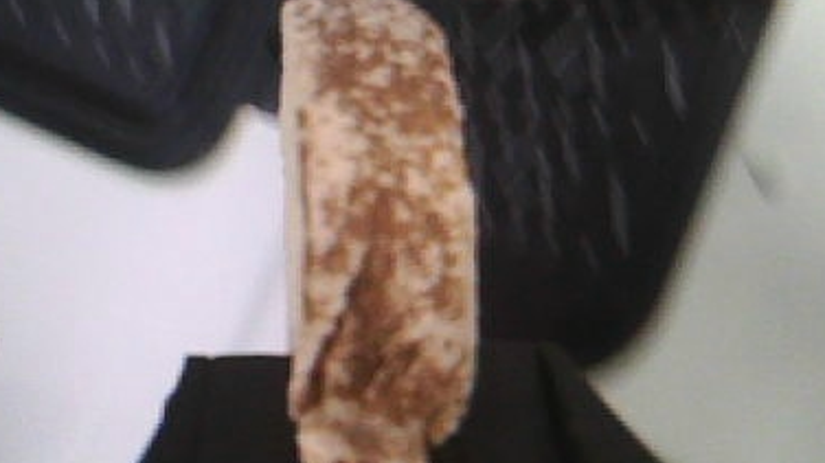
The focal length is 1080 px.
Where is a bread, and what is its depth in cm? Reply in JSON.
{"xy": [382, 238], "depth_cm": 10.3}
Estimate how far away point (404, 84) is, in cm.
11.7
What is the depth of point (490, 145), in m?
0.302
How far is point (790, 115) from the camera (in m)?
0.235
